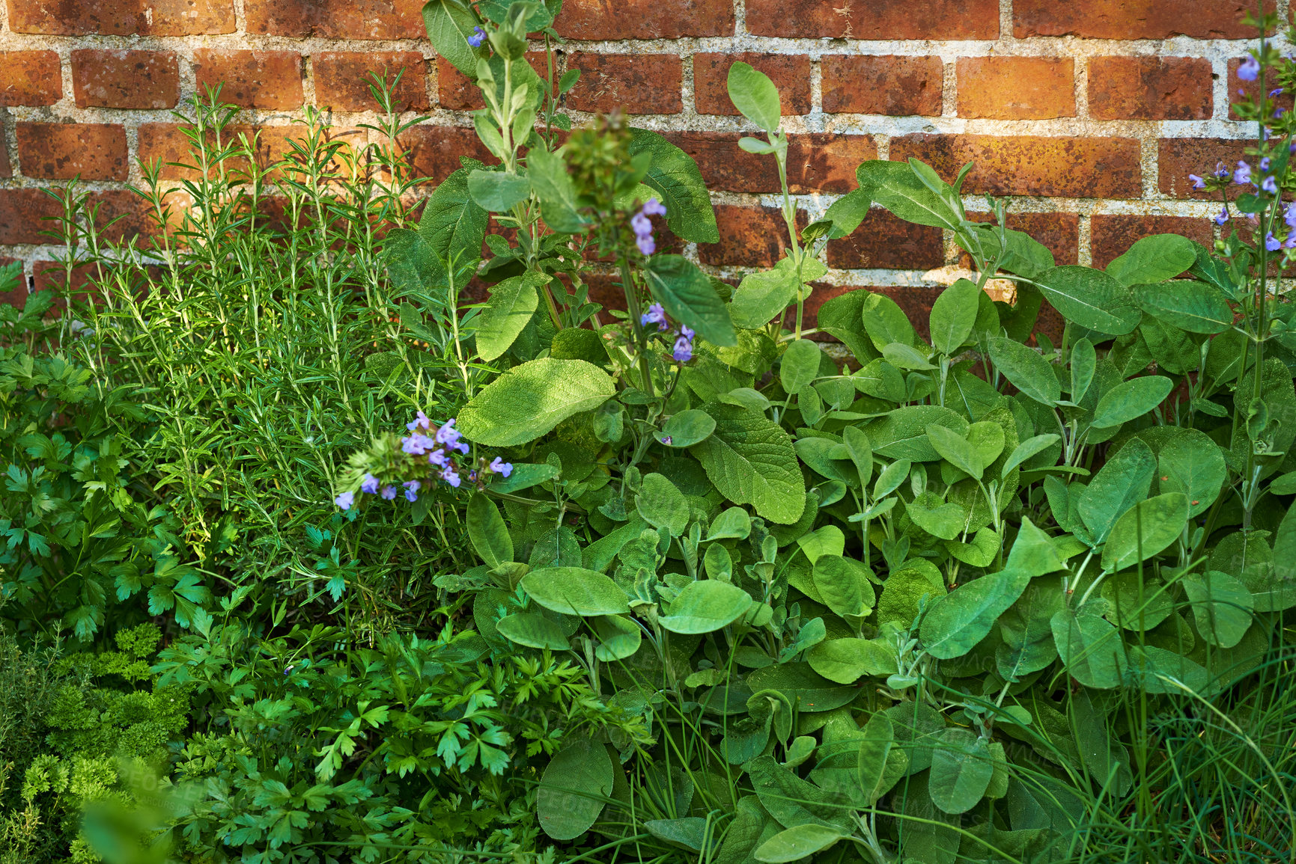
How wide must the gripper open to fit around the large green leaf at 534,402?
A. 5.2 centimeters B. 2.8 centimeters
Answer:
A. 5.2 centimeters
What's the span of the red brick at 1031,164 along its longest direction?
A. 57.5 centimeters B. 35.9 centimeters C. 22.4 centimeters D. 14.0 centimeters
Answer:
C. 22.4 centimeters
Need depth of the red brick at 1031,164 from the camera.
A. 96.1 centimeters B. 193.1 centimeters
Answer:
A. 96.1 centimeters
